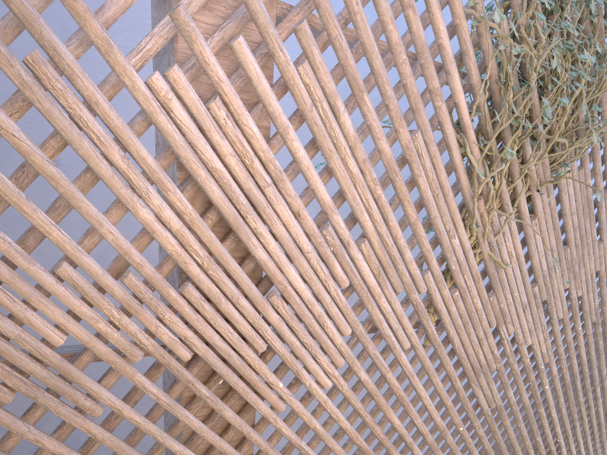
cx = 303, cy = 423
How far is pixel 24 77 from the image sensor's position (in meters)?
0.83

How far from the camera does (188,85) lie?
0.98 metres

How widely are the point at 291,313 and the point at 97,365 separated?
1.65 metres

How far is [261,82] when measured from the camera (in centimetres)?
107

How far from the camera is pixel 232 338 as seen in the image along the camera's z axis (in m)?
1.27

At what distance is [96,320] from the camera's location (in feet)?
3.43

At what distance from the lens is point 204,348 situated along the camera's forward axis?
1.23 m

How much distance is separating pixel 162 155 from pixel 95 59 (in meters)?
1.55

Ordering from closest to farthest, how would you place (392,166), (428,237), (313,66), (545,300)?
(313,66) < (392,166) < (545,300) < (428,237)

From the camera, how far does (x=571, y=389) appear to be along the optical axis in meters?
2.68

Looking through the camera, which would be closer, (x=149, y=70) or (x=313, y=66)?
(x=313, y=66)

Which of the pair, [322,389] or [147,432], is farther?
[322,389]

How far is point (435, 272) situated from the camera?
5.41ft

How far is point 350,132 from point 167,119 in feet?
1.61

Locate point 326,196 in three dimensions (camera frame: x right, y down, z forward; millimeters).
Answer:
(61, -594, 1274)

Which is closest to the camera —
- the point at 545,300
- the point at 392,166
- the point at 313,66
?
the point at 313,66

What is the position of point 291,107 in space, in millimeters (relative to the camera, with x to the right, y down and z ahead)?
(-65, -1683, 2596)

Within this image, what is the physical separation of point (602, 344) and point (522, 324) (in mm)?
916

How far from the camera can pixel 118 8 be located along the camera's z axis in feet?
3.01

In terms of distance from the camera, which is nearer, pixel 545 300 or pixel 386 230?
pixel 386 230

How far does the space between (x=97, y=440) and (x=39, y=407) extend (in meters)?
0.14

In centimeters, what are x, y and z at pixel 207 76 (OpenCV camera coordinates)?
(-20, -72, 102)

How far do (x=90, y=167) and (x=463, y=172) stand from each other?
3.73ft
